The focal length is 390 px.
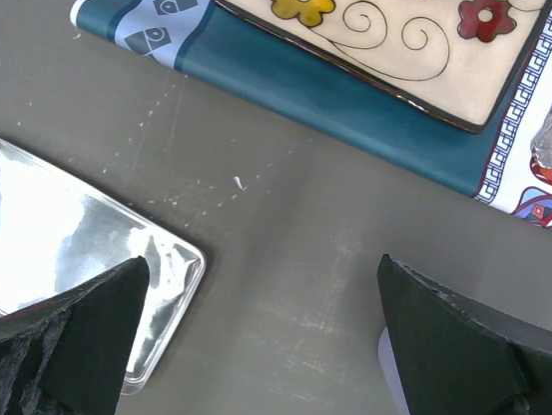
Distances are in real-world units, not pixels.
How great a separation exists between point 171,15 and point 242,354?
25.1 centimetres

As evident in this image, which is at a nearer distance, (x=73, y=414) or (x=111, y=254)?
(x=73, y=414)

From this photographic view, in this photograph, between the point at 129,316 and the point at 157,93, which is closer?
the point at 129,316

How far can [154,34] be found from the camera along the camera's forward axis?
26.8cm

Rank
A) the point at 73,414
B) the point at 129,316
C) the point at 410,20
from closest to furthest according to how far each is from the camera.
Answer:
1. the point at 73,414
2. the point at 129,316
3. the point at 410,20

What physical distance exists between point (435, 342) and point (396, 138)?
0.200 m

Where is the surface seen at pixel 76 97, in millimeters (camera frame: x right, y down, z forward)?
(-147, -81, 286)

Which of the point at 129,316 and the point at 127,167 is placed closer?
the point at 129,316

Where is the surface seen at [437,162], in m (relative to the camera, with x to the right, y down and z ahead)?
(0.114, -0.032, 0.277)

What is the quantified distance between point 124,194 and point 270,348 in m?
0.156

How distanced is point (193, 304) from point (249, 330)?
4.5 cm

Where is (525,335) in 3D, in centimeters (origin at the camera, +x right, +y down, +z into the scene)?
(5.1, 2.6, 8.0)

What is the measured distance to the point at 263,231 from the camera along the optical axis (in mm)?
286

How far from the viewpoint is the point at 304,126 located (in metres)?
0.287

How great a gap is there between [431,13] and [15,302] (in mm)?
365

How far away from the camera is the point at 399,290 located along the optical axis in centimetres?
12.8

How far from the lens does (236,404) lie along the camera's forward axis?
0.936 feet

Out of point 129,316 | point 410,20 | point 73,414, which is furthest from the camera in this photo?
point 410,20

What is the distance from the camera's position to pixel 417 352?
0.113 meters

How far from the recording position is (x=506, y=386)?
0.071m

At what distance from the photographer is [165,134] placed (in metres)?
0.286

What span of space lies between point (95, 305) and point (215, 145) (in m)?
0.197

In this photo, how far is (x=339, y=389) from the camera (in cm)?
28.6
